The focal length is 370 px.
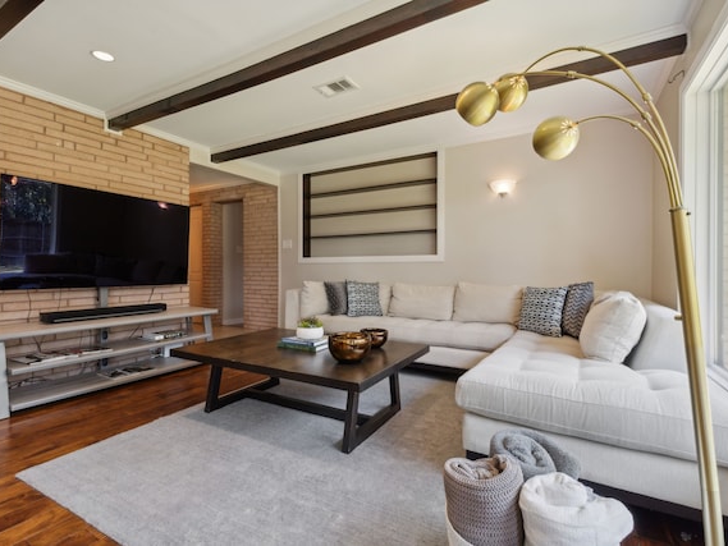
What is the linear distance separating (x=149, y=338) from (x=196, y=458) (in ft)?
6.03

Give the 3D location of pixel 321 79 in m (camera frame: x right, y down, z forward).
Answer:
(-0.32, -1.47, 2.81)

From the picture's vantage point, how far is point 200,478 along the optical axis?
5.57ft

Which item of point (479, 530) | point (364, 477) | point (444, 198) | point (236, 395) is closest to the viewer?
point (479, 530)

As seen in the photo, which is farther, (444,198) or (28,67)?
(444,198)

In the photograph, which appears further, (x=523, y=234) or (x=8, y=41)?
(x=523, y=234)

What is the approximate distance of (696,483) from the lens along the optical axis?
1318 millimetres

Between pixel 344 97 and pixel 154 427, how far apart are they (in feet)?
9.17

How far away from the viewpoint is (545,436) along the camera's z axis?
4.72 ft

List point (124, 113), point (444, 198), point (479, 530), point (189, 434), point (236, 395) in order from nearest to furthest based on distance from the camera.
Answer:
1. point (479, 530)
2. point (189, 434)
3. point (236, 395)
4. point (124, 113)
5. point (444, 198)

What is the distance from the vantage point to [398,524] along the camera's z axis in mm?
1404

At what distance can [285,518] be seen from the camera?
4.70 feet

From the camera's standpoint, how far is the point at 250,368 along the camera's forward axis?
6.88 feet

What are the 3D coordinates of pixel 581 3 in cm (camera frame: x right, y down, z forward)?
(118, -146, 201)

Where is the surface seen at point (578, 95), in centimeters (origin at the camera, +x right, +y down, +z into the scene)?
(178, -148, 308)

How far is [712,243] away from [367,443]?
226 cm

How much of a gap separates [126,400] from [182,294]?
1548 millimetres

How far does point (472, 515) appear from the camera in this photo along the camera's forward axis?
1080 mm

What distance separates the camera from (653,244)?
3.28 m

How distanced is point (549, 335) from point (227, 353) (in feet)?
8.09

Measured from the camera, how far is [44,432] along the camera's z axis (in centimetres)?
220

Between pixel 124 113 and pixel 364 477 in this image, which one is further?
pixel 124 113

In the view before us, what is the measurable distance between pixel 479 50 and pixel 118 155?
3318 millimetres
